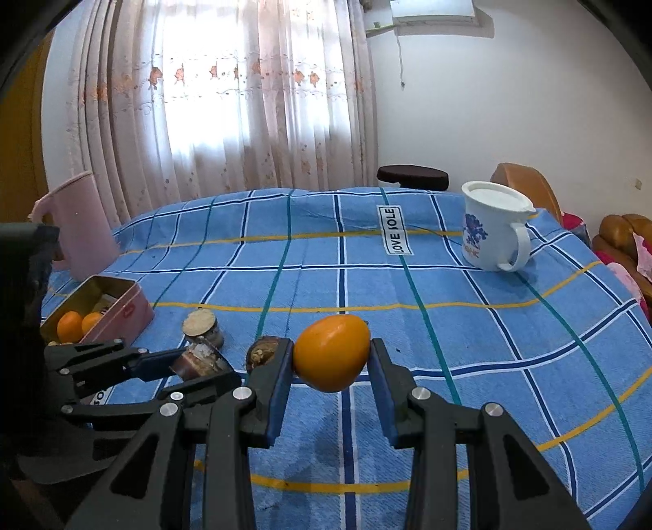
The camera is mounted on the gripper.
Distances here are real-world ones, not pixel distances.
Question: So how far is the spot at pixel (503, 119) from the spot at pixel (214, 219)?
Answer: ~2.374 metres.

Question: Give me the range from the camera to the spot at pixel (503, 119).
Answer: ~1.420 metres.

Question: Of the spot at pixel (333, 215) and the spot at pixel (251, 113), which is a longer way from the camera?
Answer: The spot at pixel (251, 113).

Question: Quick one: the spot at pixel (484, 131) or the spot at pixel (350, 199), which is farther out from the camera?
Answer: The spot at pixel (484, 131).

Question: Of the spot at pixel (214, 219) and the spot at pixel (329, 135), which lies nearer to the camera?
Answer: The spot at pixel (214, 219).

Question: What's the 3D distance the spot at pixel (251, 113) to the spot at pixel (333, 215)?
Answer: ~1.231 metres.

